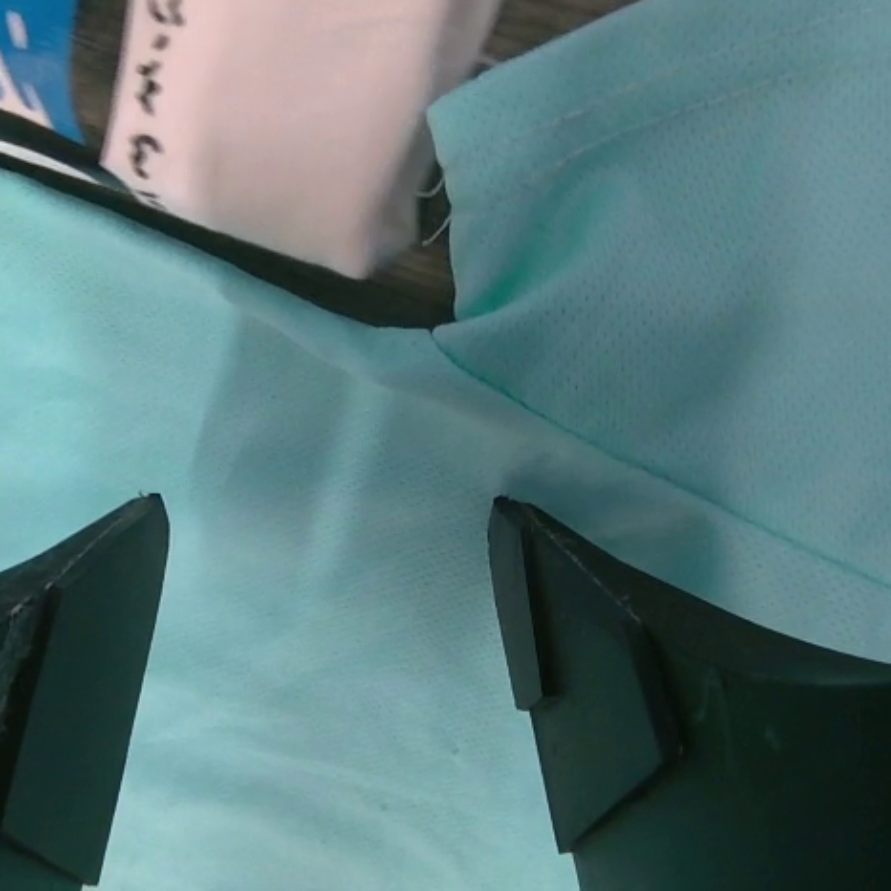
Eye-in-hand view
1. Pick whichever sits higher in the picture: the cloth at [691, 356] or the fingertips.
the cloth at [691, 356]
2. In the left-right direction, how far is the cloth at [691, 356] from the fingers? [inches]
2.4 to the right
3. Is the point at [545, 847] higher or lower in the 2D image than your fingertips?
lower
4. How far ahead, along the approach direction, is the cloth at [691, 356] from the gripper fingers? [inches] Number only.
0.3
